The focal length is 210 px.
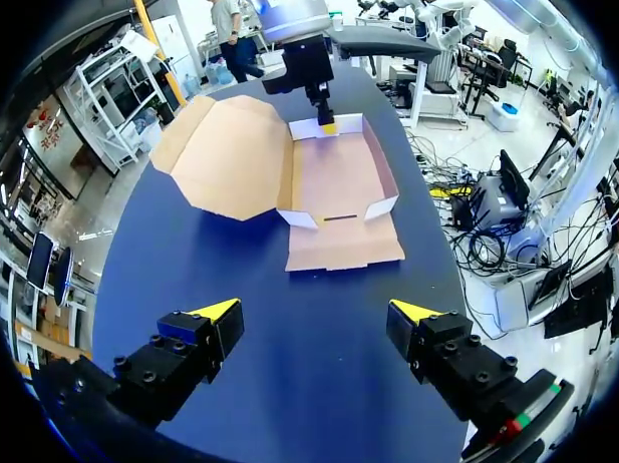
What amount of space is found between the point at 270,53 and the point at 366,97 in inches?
150.46

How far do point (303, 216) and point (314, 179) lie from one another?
8.5 centimetres

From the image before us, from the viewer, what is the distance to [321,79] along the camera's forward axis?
0.816ft

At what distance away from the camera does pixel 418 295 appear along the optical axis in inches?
8.50

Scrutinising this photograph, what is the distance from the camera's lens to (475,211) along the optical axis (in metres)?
0.88

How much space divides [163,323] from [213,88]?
4.22m

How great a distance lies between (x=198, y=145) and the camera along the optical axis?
0.23 metres

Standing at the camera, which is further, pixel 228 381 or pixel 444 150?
pixel 444 150

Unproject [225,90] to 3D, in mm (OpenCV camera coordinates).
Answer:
(-328, -536, 633)

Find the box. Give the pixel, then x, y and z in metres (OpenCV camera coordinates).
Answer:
[339, 183], at (0.044, -0.071, 0.307)

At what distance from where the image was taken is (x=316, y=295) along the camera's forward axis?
23.7 cm

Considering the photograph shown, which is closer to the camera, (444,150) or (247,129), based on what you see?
(247,129)

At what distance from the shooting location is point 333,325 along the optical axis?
21.7 cm

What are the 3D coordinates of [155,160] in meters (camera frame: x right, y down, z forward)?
(-0.177, -0.079, 0.184)

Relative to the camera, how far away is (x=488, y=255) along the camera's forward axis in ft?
2.54

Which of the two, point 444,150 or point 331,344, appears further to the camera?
point 444,150

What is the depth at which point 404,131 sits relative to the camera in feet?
1.16

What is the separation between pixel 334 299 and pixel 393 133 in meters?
0.32
